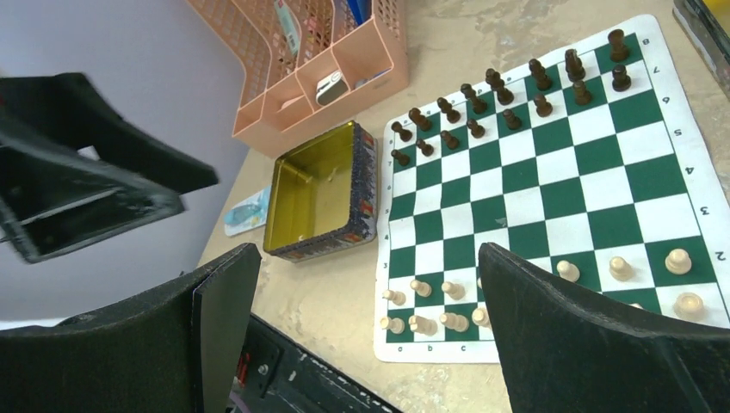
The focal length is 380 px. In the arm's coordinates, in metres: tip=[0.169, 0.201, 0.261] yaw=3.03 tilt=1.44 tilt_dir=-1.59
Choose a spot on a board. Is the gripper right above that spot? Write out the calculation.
Board: pixel (584, 188)
Where the gripper would land: (548, 341)
Gap right in the image ≈ 0.064 m
Gap up in the image ≈ 0.131 m
Image right, in the arm's axes = (cos(yaw), sin(yaw)) = (cos(3.03), sin(3.03)) = (-0.994, 0.111)
Image up, in the arm's axes = (-sin(yaw), cos(yaw)) = (-0.111, -0.994)
Move = gap right × image right + gap up × image up = 0.064 × (-0.994, 0.111) + 0.131 × (-0.111, -0.994) = (-0.078, -0.123) m
Target = tip + move = (0.169, 0.201) + (-0.078, -0.123) = (0.091, 0.078) m
Distance to move = √((-0.078)² + (-0.123)²) = 0.146 m
Lined up (within 0.02 m)? 0.146 ≥ 0.02, so no
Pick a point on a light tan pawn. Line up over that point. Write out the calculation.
Light tan pawn: pixel (677, 261)
Where the gripper would land: (548, 341)
Gap right in the image ≈ 0.108 m
Gap up in the image ≈ 0.042 m
Image right, in the arm's axes = (cos(yaw), sin(yaw)) = (cos(3.03), sin(3.03)) = (-0.994, 0.111)
Image up, in the arm's axes = (-sin(yaw), cos(yaw)) = (-0.111, -0.994)
Move = gap right × image right + gap up × image up = 0.108 × (-0.994, 0.111) + 0.042 × (-0.111, -0.994) = (-0.112, -0.030) m
Target = tip + move = (0.169, 0.201) + (-0.112, -0.030) = (0.057, 0.171) m
Distance to move = √((-0.112)² + (-0.030)²) = 0.116 m
Lined up already (within 0.02 m)? 0.116 ≥ 0.02, so no
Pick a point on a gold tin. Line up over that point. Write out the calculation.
Gold tin: pixel (320, 223)
Where the gripper would land: (548, 341)
Gap right in the image ≈ -0.284 m
Gap up in the image ≈ 0.205 m
Image right, in the arm's axes = (cos(yaw), sin(yaw)) = (cos(3.03), sin(3.03)) = (-0.994, 0.111)
Image up, in the arm's axes = (-sin(yaw), cos(yaw)) = (-0.111, -0.994)
Move = gap right × image right + gap up × image up = -0.284 × (-0.994, 0.111) + 0.205 × (-0.111, -0.994) = (0.260, -0.235) m
Target = tip + move = (0.169, 0.201) + (0.260, -0.235) = (0.429, -0.034) m
Distance to move = √(0.260² + (-0.235)²) = 0.350 m
Lined up already (within 0.02 m)? 0.350 ≥ 0.02, so no
